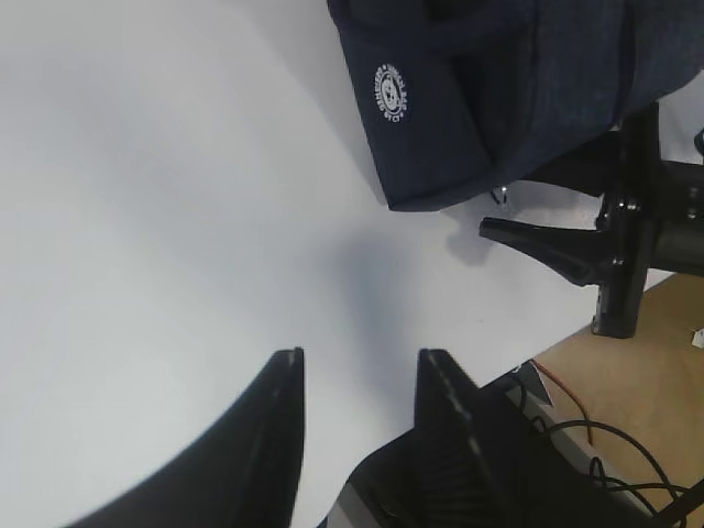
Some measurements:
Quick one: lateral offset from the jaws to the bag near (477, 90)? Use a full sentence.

The side offset from the fingertips to the bag near (477, 90) works out to 2.2 inches to the right.

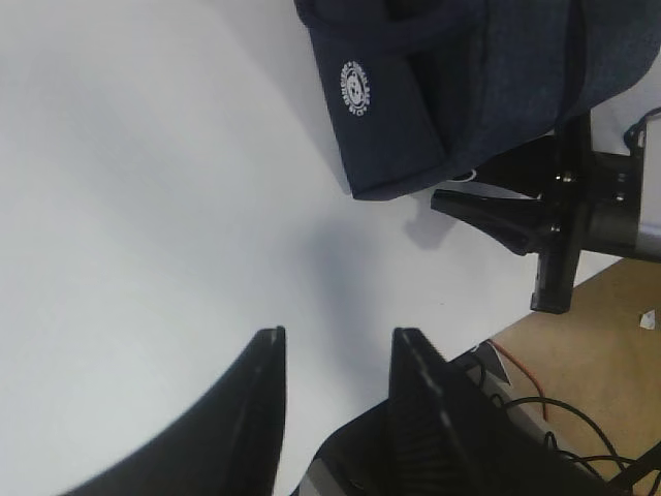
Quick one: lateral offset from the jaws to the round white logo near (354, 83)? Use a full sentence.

The side offset from the fingertips to the round white logo near (354, 83) works out to 0.4 inches to the right.

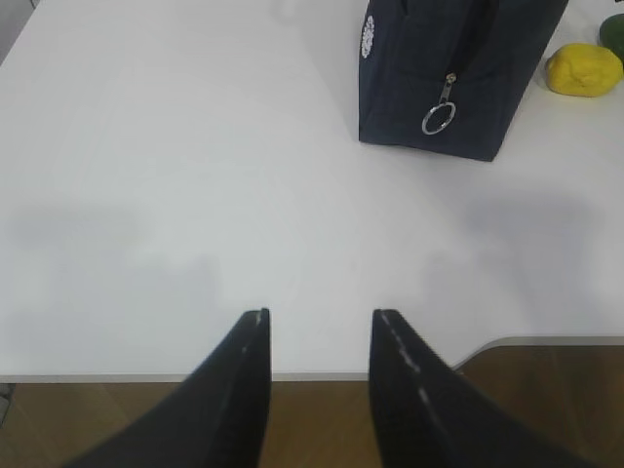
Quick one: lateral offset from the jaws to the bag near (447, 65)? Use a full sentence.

The side offset from the fingertips to the bag near (447, 65) works out to 2.7 inches to the right.

